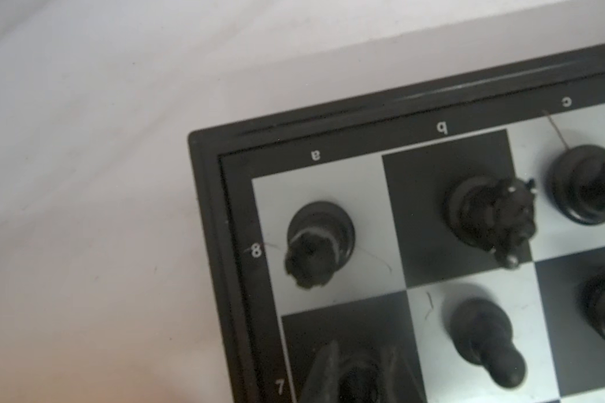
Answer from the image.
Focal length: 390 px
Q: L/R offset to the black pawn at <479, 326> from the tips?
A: 31 mm to the right.
